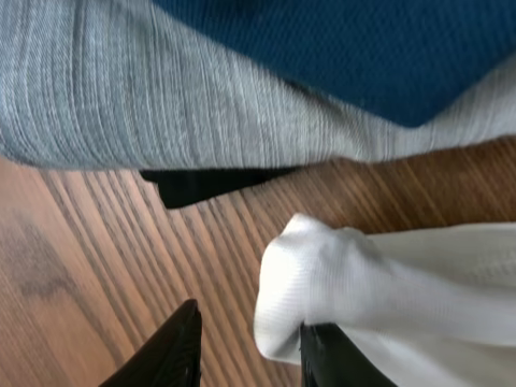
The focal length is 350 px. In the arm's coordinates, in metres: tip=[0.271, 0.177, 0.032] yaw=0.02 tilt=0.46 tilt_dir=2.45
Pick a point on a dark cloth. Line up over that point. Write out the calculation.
Dark cloth: pixel (395, 54)
Where the gripper would land: (289, 265)
Offset right in the picture ≈ 0.032 m
Offset up in the picture ≈ 0.062 m
Picture right, in the arm's axes = (cos(yaw), sin(yaw)) = (cos(0.02), sin(0.02)) = (1.000, 0.020)
Picture up, in the arm's axes = (-sin(yaw), cos(yaw)) = (-0.020, 1.000)
Move = offset right × picture right + offset up × picture up = 0.032 × (1.000, 0.020) + 0.062 × (-0.020, 1.000) = (0.031, 0.063) m
Target = tip + move = (0.271, 0.177) + (0.031, 0.063) = (0.302, 0.240) m
Distance to move = √(0.031² + 0.063²) = 0.070 m
Lined up before moving (within 0.02 m)? 0.070 ≥ 0.02, so no
